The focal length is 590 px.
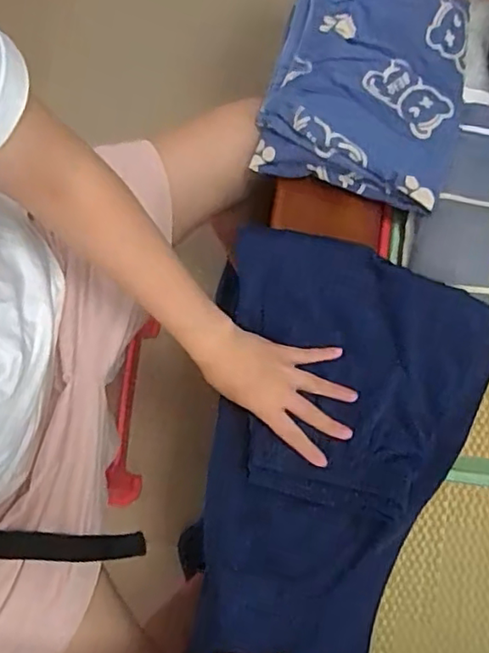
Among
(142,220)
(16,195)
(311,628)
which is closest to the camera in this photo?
(16,195)

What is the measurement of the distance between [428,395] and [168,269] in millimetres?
297

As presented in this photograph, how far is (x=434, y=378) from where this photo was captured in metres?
0.60

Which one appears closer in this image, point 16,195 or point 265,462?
point 16,195

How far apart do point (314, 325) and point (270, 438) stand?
4.85 inches

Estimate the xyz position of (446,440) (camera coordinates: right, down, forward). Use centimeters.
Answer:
(20.2, 11.4, 58.8)

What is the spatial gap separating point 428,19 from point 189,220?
1.160ft

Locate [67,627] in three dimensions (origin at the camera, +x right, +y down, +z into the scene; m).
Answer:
(-0.158, 0.268, 0.522)

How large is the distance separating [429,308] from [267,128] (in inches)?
10.07

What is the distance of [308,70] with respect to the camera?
24.86 inches

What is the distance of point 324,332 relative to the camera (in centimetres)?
59.1

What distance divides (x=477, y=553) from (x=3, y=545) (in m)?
0.46

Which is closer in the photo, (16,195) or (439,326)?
(16,195)

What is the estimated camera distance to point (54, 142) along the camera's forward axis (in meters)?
0.39

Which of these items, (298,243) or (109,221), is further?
(298,243)

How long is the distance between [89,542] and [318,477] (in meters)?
0.22

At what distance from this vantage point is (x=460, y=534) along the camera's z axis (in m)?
0.60

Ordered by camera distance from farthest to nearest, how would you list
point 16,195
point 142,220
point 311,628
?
1. point 311,628
2. point 142,220
3. point 16,195

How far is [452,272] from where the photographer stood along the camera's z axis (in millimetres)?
623

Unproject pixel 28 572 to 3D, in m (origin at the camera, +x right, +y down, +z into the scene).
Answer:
(-0.191, 0.217, 0.514)

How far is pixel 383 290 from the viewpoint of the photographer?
597 millimetres

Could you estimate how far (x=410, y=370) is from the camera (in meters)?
0.59

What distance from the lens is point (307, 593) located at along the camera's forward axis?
548 millimetres
